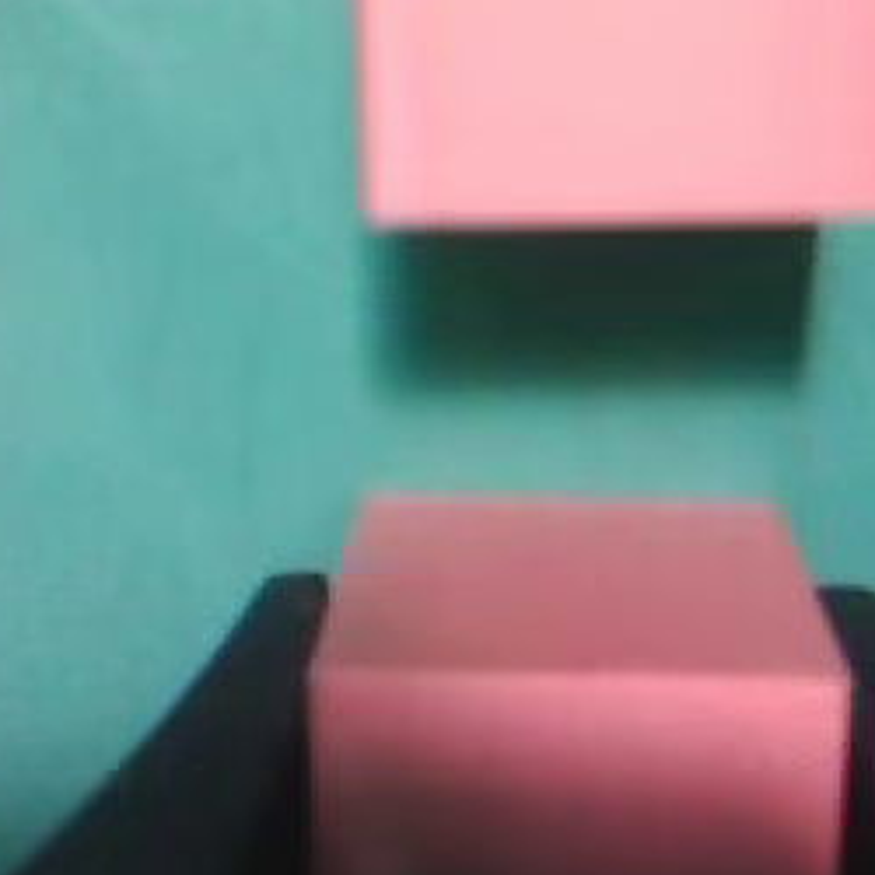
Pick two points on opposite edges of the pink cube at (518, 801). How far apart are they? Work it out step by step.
Physical size ≈ 3.0 cm
Endpoints: (309, 801), (848, 801)
Size in the image = 848 - 309 = 539 px
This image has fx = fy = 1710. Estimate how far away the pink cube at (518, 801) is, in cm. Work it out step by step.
Distance = focal length · physical size / size in the image = 1710 · 3.0 / 539 = 9.5 cm
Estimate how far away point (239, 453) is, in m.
0.120
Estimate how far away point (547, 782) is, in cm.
9.5
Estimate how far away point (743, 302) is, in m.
0.120
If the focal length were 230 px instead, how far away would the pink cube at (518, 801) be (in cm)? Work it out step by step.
Distance = focal length · physical size / size in the image = 230 · 3.0 / 539 = 1.3 cm
